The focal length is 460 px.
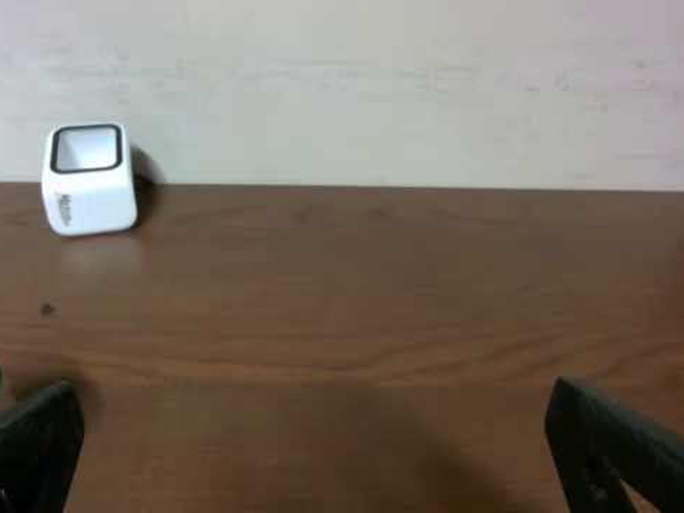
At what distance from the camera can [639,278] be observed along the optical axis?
45.8 centimetres

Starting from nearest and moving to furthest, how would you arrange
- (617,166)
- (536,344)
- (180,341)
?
(180,341)
(536,344)
(617,166)

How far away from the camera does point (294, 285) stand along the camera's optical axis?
415 millimetres

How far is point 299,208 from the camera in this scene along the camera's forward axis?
549 mm

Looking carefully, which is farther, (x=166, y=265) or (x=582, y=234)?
(x=582, y=234)

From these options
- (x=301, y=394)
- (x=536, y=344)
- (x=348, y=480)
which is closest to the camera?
(x=348, y=480)

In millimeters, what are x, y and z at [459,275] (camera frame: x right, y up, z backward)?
(110, -18, -444)

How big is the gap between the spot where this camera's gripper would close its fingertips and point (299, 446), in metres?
0.195

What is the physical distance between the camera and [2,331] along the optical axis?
0.338 m

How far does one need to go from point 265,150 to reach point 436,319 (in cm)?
32.6

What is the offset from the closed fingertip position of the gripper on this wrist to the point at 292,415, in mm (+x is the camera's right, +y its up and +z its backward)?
(-24, -66, -197)

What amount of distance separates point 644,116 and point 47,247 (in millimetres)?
709

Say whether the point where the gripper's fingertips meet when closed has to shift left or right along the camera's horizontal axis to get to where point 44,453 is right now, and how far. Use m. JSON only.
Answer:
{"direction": "left", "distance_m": 0.044}

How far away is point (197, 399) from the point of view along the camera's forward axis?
0.297m

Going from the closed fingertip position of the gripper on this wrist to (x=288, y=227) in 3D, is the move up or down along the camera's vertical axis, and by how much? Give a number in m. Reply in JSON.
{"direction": "up", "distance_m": 0.067}

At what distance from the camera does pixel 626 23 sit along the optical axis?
53.9 centimetres

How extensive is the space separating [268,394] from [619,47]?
1.817ft

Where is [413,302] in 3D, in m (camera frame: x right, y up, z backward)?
(0.061, -0.040, -0.402)

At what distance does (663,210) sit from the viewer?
23.60 inches

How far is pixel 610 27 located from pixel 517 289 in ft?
1.122

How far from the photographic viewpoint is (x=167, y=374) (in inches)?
12.35

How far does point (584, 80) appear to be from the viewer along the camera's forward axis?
569 mm

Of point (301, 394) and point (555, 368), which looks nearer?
point (301, 394)

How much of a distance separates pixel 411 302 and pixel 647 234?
32.0 centimetres

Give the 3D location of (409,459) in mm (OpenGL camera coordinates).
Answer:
(39, -118, -271)

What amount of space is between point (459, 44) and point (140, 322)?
1.492ft

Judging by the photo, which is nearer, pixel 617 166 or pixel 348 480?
pixel 348 480
